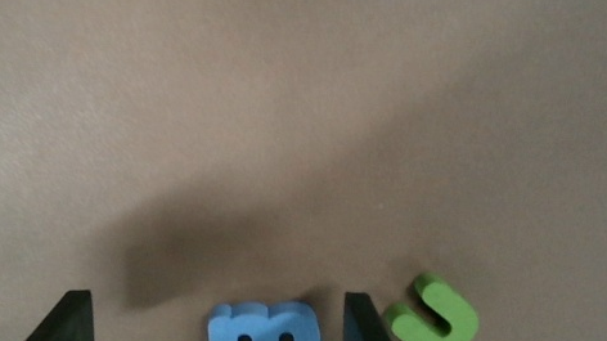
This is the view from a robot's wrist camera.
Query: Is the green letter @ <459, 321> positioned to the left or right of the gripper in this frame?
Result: right
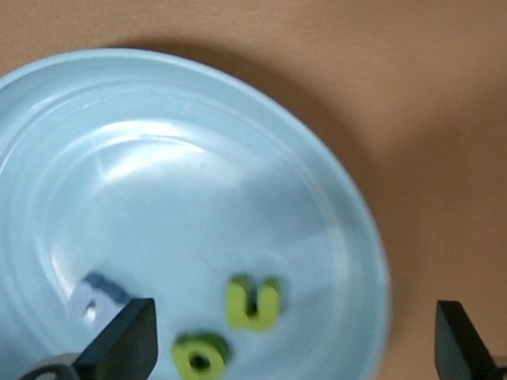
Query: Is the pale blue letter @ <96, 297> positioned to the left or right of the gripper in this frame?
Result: left
